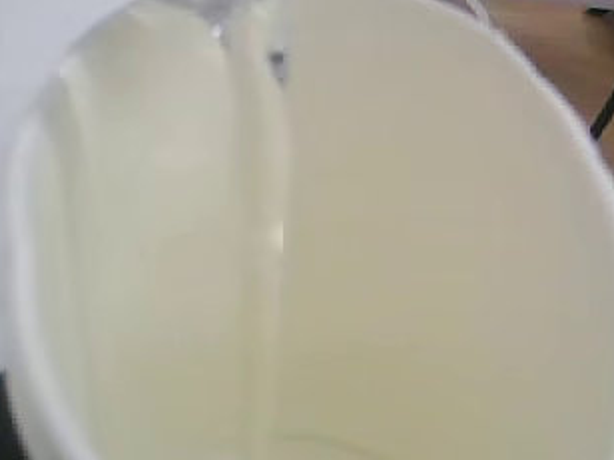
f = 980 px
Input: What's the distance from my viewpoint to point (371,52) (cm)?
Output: 11.6 centimeters
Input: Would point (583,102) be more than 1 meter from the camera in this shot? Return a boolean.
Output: true
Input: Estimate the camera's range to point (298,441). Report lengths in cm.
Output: 14.5 centimeters
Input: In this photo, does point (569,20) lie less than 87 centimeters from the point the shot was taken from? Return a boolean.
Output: false
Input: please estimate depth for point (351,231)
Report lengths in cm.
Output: 12.9 centimeters
